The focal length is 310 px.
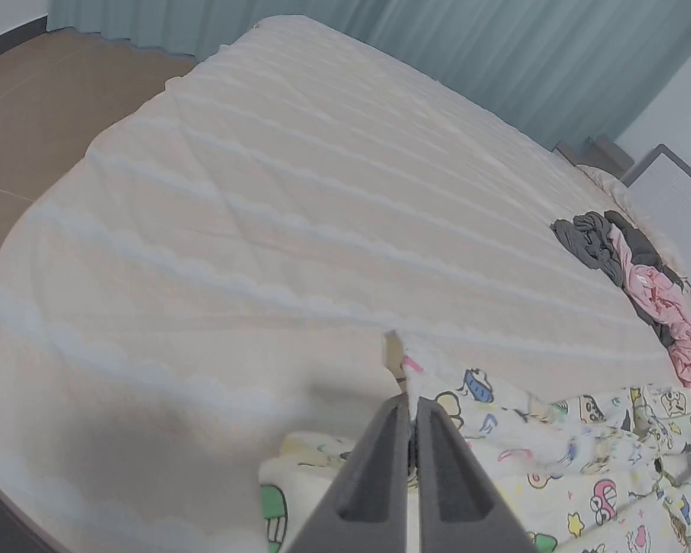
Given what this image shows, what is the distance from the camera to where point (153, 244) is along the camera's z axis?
206 millimetres

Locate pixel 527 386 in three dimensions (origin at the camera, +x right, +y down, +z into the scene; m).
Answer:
(0.163, 0.107, 0.247)

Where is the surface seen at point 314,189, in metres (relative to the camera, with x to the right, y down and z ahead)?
(-0.034, -0.087, 0.309)

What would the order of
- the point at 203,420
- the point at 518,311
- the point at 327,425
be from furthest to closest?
1. the point at 518,311
2. the point at 327,425
3. the point at 203,420

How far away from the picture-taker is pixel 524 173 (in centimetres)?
68.3

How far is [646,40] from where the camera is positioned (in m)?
0.857

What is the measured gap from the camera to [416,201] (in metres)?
0.367

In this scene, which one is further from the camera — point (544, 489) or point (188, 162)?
point (188, 162)

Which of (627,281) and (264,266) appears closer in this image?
(264,266)

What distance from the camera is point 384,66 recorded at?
77.9 cm

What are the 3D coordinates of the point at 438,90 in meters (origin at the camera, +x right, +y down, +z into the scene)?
(0.300, -0.640, 0.908)

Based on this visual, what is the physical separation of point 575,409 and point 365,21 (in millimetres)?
1494

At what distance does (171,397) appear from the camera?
0.156 meters

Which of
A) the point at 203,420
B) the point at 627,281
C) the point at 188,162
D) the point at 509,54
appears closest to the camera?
the point at 203,420

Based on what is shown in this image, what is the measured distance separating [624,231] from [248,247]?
87.5 centimetres

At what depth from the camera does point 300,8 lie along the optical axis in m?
1.041

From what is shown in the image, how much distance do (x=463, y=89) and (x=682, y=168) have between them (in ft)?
4.392

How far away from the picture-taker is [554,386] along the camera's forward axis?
10.16 inches

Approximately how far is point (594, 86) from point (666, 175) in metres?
0.673

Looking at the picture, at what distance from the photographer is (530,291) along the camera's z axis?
13.66 inches

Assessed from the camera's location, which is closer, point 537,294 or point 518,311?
point 518,311

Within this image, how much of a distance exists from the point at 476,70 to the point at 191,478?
1668mm

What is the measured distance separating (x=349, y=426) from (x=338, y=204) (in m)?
0.207
